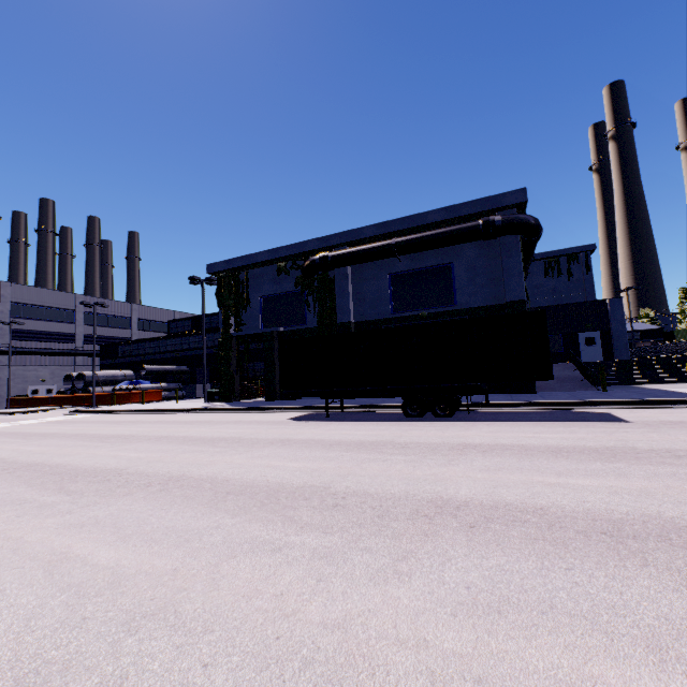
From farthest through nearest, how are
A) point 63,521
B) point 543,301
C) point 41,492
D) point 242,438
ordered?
point 543,301 > point 242,438 > point 41,492 > point 63,521

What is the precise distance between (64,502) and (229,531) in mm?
3438

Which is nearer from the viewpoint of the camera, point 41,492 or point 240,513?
point 240,513

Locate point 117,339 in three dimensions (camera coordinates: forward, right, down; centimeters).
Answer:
(5278, -3472, -58)

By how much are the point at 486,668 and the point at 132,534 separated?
4079 millimetres

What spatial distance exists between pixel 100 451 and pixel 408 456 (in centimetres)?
885

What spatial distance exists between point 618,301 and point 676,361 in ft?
27.9

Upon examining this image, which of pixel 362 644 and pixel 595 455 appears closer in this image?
pixel 362 644

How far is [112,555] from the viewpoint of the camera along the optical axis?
12.1 feet

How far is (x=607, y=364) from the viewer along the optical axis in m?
22.7

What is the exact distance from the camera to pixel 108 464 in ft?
26.8

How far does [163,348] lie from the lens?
42719 mm

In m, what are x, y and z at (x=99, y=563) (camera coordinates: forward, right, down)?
(3.55, -2.53, 2.27)

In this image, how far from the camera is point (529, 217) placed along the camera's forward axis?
57.7ft

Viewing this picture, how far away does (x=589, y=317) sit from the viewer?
2872cm

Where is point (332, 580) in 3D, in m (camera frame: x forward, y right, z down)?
(3.02, -0.10, 2.08)

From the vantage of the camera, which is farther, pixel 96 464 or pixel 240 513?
pixel 96 464

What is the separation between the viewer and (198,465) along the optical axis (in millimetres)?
7551

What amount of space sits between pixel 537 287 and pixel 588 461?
4497 centimetres

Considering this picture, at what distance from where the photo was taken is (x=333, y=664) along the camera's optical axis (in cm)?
213

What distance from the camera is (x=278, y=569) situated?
3.24 metres

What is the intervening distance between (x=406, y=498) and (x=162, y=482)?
14.8 feet

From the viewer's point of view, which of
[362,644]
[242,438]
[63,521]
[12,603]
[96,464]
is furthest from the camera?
[242,438]
